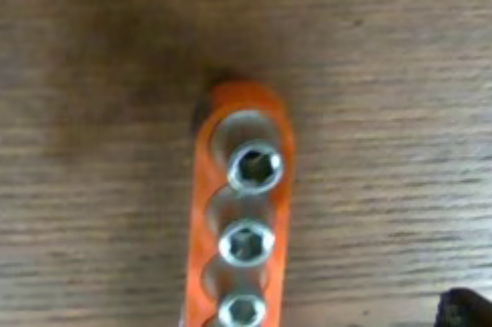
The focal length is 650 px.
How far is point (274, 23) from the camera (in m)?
0.109
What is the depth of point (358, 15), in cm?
10.9
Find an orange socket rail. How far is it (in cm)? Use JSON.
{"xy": [241, 193], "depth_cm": 9.9}
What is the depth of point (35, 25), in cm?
10.9
